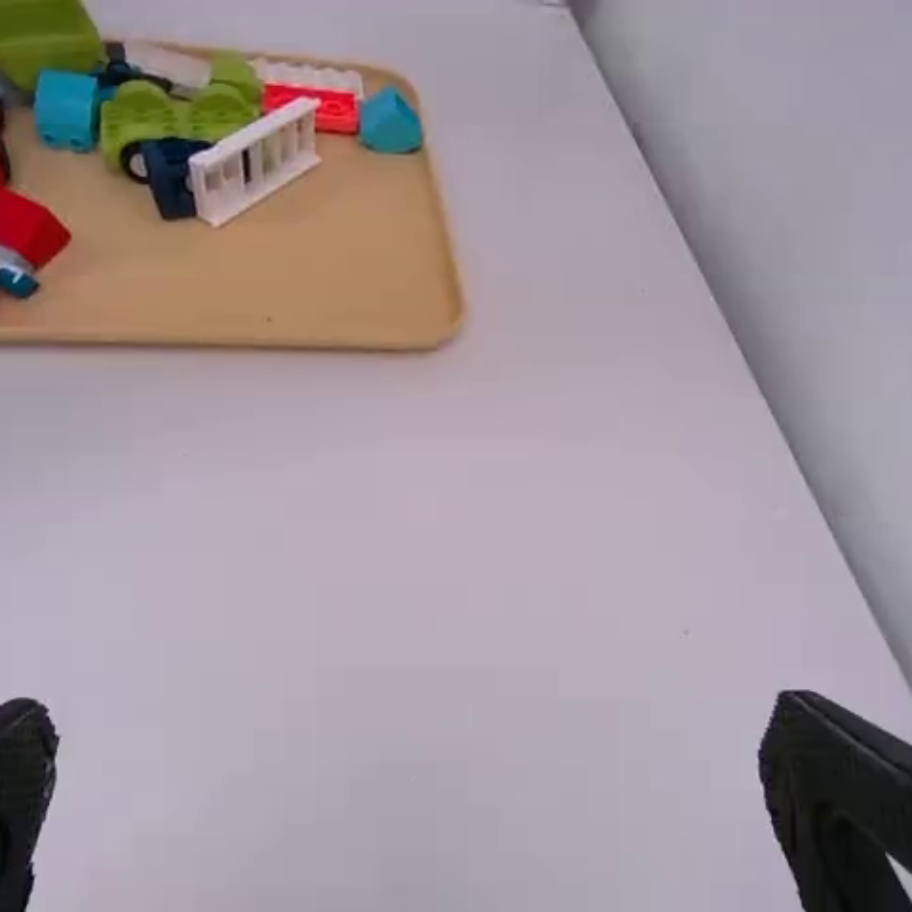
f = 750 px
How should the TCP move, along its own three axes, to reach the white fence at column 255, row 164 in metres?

0.094 metres to the left, 0.041 metres up and 0.406 metres forward

